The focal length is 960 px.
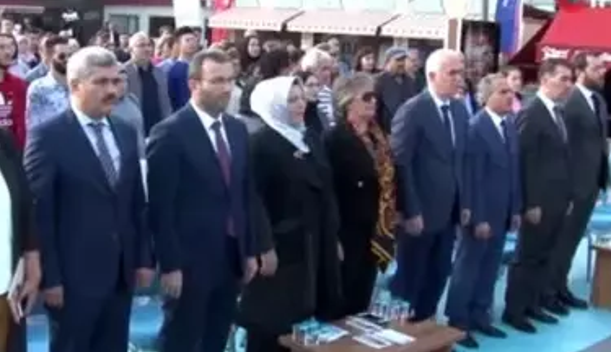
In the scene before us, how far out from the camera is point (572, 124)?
6.50 meters

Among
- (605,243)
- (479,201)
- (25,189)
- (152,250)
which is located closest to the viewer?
(25,189)

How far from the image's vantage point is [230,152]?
406cm

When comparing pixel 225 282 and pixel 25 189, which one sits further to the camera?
pixel 225 282

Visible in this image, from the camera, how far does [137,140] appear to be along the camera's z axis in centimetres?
380

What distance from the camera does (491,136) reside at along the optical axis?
580 cm

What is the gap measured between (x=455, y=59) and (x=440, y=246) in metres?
1.08

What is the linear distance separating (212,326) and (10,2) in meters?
25.6

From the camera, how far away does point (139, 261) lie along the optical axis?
3753 mm

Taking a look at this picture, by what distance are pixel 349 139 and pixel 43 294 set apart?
188cm

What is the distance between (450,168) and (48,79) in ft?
8.89

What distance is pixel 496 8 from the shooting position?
15530 mm

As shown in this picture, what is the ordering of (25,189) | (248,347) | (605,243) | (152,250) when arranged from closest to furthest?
(25,189) < (152,250) < (248,347) < (605,243)

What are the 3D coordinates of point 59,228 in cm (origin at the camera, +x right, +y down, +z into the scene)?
(-92, 20, 354)

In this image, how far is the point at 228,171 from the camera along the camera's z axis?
13.3 feet

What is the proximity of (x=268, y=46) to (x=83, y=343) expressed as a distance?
5.90 meters

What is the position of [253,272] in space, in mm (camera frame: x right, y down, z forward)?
(-228, 424, 4199)

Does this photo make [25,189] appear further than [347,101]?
No

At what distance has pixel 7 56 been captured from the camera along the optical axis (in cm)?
615

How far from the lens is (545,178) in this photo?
6161mm

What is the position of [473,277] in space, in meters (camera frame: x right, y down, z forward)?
(1.00, 0.61, 5.86)

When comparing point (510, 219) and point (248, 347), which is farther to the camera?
point (510, 219)

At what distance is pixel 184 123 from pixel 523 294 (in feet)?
10.7
